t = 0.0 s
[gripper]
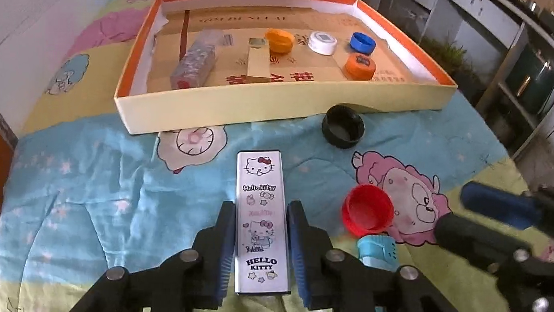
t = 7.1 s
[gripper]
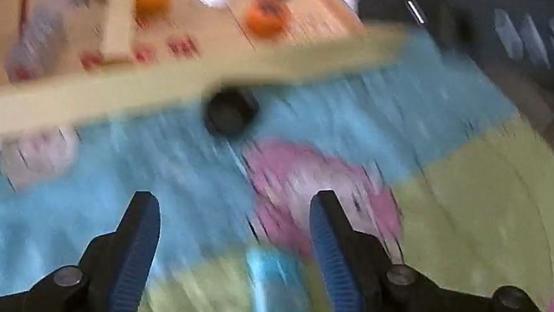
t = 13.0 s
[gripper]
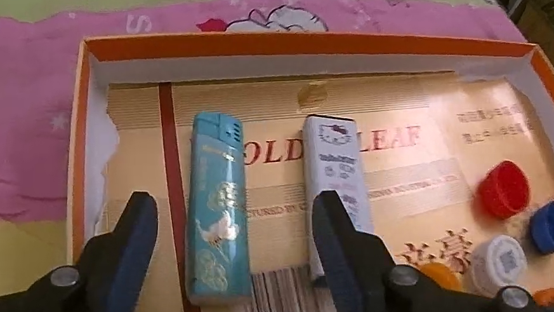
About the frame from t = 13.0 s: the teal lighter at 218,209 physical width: 2.2 cm
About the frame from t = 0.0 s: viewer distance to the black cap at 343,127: 16.5 cm
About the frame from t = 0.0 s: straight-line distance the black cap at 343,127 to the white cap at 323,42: 10.8 cm
